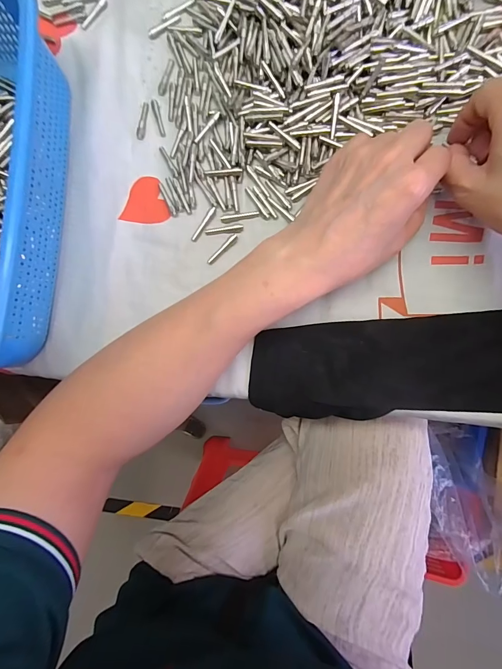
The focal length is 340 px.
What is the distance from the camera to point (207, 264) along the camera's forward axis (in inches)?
10.40

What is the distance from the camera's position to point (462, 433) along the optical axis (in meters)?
0.826

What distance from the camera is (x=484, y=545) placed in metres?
0.691

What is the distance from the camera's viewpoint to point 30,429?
221 millimetres

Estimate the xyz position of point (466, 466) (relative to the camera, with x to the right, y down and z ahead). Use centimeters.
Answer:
(49.6, 30.3, 79.4)

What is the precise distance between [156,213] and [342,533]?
34.2cm

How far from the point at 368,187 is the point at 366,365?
0.115 metres

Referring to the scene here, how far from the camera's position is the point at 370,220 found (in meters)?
0.198

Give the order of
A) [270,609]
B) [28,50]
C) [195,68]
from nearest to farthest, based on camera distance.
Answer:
[28,50]
[195,68]
[270,609]

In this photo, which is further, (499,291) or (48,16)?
(48,16)

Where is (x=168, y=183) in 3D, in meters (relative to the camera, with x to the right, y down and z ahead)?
(-0.064, -0.118, 0.268)

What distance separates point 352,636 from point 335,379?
0.283 metres

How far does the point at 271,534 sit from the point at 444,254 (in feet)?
1.135

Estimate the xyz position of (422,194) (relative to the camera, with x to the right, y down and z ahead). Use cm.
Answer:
(9.7, -7.9, 19.4)

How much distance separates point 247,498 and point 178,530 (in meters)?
0.091

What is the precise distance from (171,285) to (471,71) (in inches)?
10.32

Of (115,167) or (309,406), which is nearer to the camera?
(309,406)

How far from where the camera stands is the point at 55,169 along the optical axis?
258 mm

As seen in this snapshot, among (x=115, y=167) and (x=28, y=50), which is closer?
(x=28, y=50)

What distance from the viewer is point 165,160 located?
27.1 cm

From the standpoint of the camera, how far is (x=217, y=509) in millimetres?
419

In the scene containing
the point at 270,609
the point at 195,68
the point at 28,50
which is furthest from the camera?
the point at 270,609

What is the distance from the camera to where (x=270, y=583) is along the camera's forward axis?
0.386 meters
